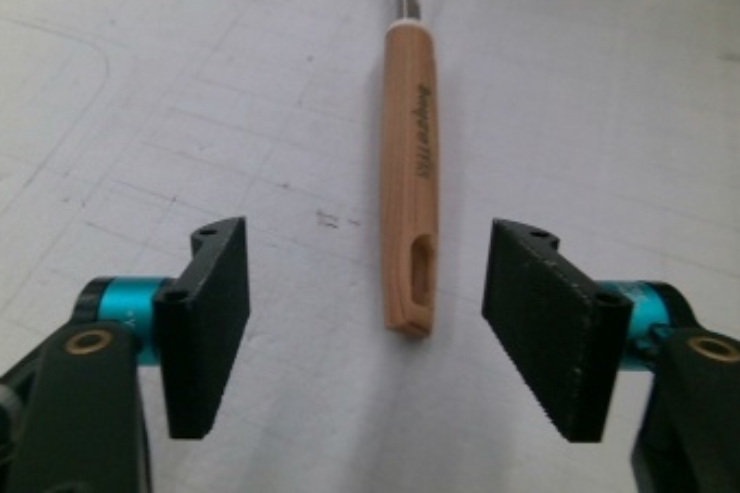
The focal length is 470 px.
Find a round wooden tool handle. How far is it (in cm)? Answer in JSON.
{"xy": [411, 107], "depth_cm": 16.5}
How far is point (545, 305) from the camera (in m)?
0.082
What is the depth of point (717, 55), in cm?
21.1
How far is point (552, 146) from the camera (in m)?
0.184
